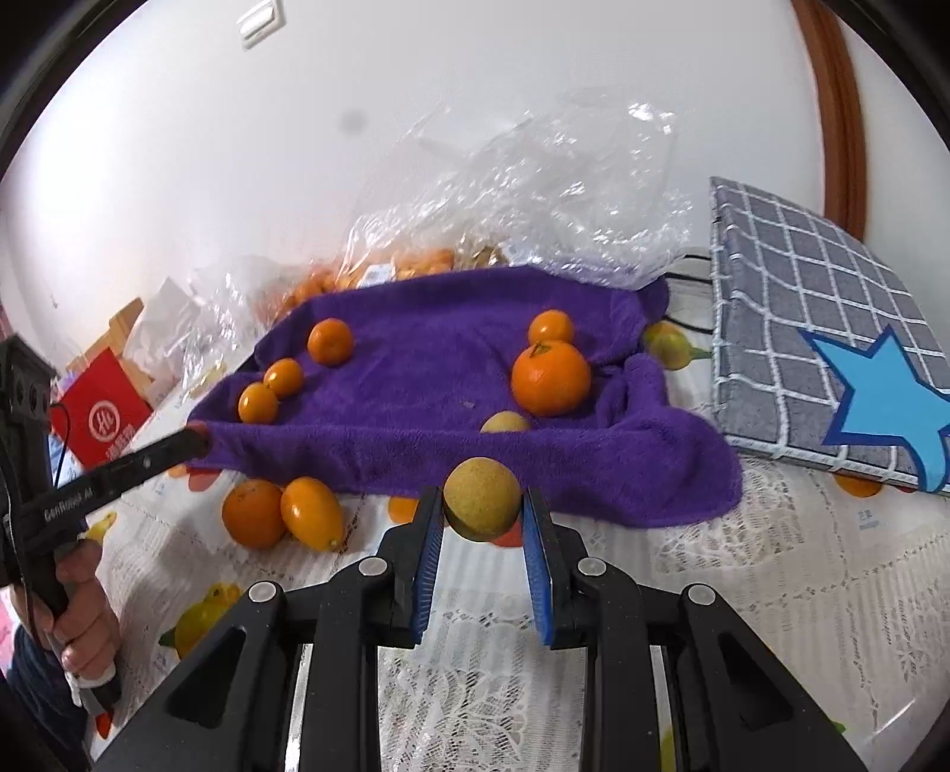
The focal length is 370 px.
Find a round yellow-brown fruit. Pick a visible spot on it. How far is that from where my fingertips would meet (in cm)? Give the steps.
Where the fingertips would meet: pixel (484, 505), depth ~ 12.9 cm
Round yellow-brown fruit: pixel (483, 497), depth ~ 10.4 cm
Ahead = object depth - fingertip depth = 10.4 - 12.9 = -2.5 cm
Right of the fingertips ~ -0.1 cm
Down from the fingertips ~ -0.9 cm
Total distance = sqrt(ahead**2 + right**2 + down**2) = sqrt((-2.5)**2 + (-0.1)**2 + (-0.9)**2) = 2.7 cm
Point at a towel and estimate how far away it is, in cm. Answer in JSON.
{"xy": [440, 386], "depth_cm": 24.7}
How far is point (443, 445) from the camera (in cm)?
16.1
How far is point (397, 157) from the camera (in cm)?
35.4
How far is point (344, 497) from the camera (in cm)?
19.5
